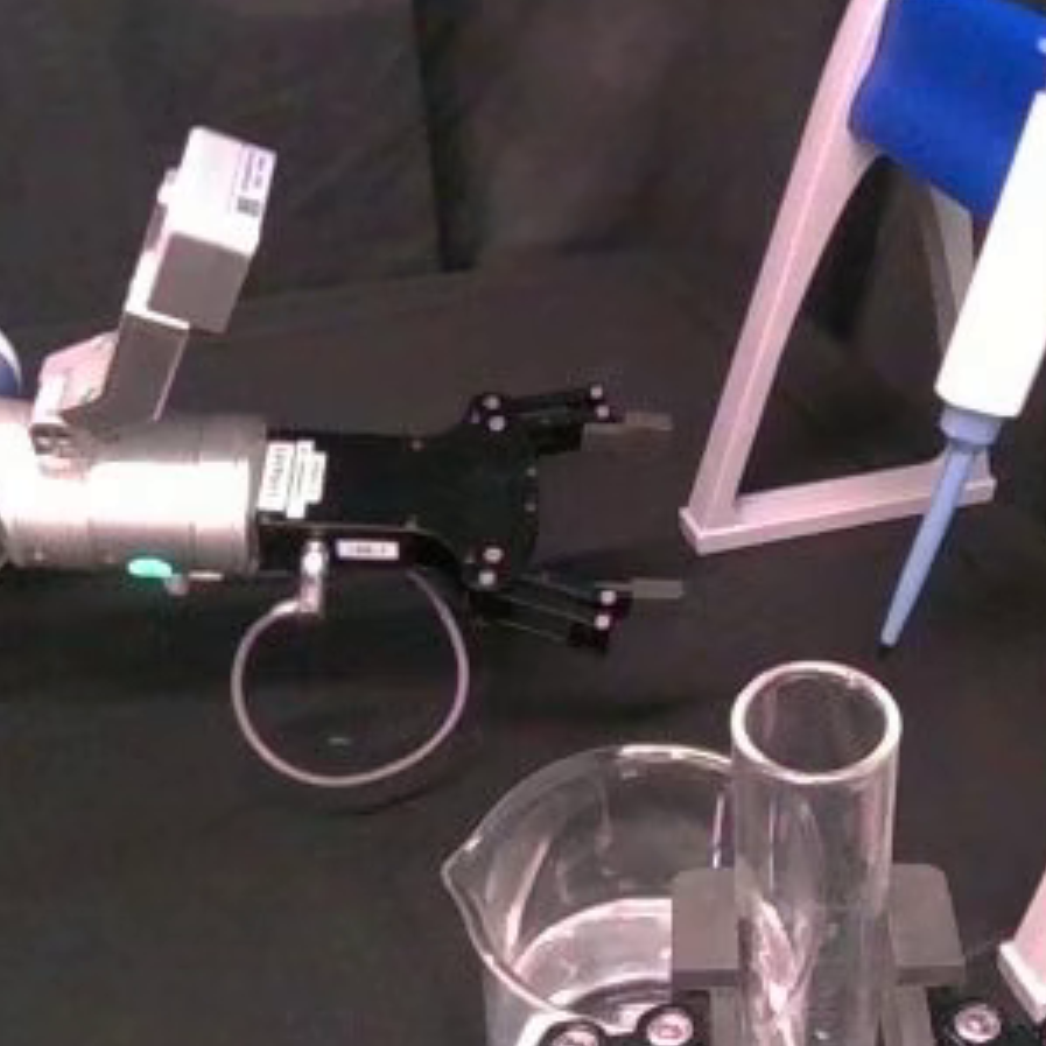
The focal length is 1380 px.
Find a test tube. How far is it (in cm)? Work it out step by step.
Pixel: (813, 722)
Opposite edges: (739, 927), (883, 927)
Apparent size = 883 - 739 = 144 px
True size ≈ 1.5 cm
Depth = focal length × true size / apparent size = 1380 × 1.5 / 144 = 14.4 cm
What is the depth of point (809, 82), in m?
0.927
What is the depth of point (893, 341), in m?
1.039
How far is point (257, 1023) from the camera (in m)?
0.435
